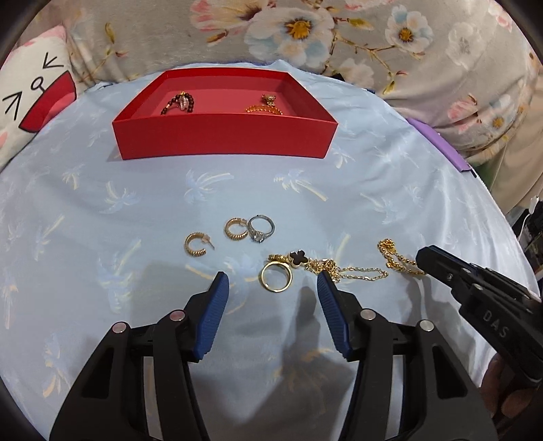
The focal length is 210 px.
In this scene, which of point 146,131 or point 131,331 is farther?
point 146,131

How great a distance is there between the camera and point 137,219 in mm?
141

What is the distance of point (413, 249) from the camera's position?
0.17 m

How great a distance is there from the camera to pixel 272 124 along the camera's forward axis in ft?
0.63

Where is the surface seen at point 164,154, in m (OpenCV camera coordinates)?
(-0.114, -0.070, 0.192)

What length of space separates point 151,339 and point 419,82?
2.552 ft

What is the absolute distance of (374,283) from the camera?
14.2 centimetres

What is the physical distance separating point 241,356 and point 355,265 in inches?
4.13

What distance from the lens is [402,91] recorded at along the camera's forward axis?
0.46 meters

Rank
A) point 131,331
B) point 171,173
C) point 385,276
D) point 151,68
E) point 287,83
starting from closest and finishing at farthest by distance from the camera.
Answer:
point 131,331 → point 385,276 → point 171,173 → point 287,83 → point 151,68

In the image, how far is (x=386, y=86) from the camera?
18.96 inches

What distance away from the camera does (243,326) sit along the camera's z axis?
0.11 metres

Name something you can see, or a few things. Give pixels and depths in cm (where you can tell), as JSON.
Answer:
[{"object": "silver ring", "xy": [260, 228]}, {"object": "fine gold chain", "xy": [324, 266]}, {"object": "red tray", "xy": [224, 136], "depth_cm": 19.2}, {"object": "dark bead bracelet", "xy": [178, 102]}, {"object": "gold ring", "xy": [277, 279]}, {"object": "black clover pendant", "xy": [299, 258], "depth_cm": 14.3}]

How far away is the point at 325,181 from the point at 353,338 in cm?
16.9

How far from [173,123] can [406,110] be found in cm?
67.8

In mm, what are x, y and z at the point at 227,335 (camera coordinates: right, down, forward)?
(-25, 66, 104)

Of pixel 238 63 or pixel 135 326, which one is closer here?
pixel 135 326

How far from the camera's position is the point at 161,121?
16.2 centimetres
